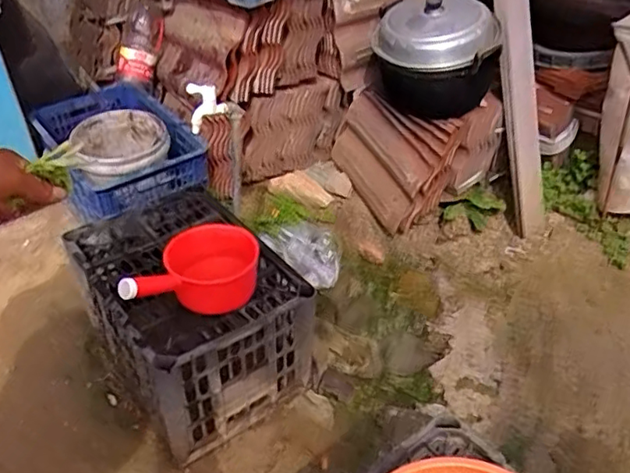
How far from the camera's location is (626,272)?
5.128 feet

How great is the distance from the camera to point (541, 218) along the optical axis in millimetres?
1808

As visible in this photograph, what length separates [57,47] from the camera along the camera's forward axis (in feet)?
7.248

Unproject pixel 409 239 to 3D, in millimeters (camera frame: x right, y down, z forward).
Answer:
(294, 8, 1792)

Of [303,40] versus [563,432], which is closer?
[563,432]

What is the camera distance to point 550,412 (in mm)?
1289

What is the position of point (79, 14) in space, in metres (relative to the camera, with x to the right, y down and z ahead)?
(-0.850, -0.800, 2.082)

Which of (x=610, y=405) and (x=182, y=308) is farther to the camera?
(x=610, y=405)

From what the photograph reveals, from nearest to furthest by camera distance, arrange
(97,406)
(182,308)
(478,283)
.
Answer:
(182,308), (97,406), (478,283)

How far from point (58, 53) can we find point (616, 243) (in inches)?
82.28

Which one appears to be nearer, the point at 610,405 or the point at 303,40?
the point at 610,405

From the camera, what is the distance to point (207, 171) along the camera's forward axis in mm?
1709

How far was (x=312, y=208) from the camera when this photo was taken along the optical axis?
1.832m

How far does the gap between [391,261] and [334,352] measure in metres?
0.390

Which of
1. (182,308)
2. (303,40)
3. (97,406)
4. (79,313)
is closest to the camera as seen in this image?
(182,308)

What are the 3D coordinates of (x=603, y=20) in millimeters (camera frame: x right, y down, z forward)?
(751, -560, 1501)

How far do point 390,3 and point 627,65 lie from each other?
2.295ft

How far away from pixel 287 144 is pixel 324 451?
1.002 m

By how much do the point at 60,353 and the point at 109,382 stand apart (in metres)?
0.170

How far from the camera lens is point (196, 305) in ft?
3.696

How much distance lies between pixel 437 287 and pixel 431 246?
18.4 cm

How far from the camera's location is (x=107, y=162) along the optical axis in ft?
5.333

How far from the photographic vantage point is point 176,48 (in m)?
1.868
